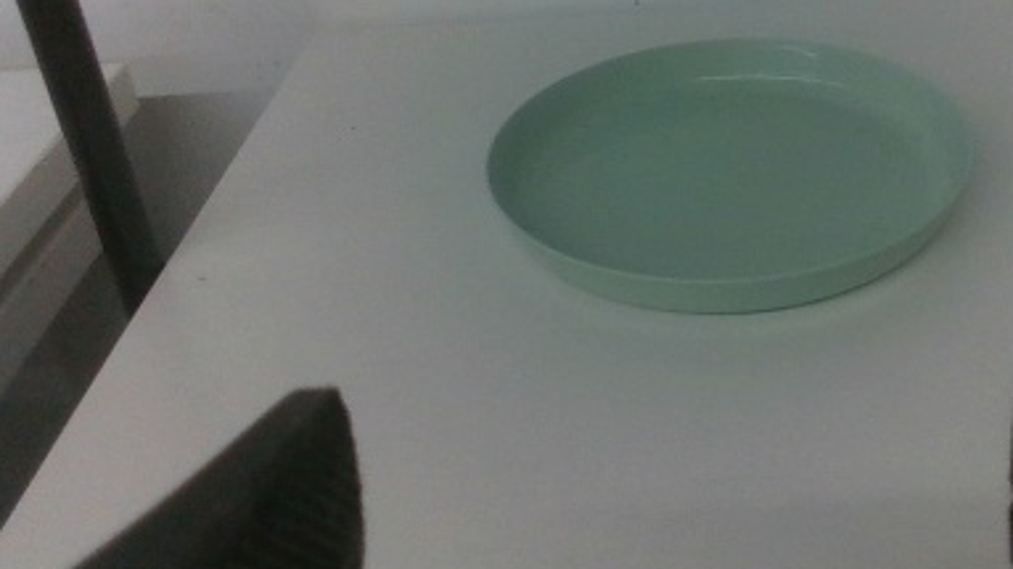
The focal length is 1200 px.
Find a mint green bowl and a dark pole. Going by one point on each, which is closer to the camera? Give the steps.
Mint green bowl: at (726, 175), depth ≈ 48.2 cm
Dark pole: at (104, 144), depth ≈ 43.2 cm
Compare the depths: 43.2 < 48.2
Answer: dark pole
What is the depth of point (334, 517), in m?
0.111
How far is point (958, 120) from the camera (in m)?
0.476
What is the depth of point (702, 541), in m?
0.320
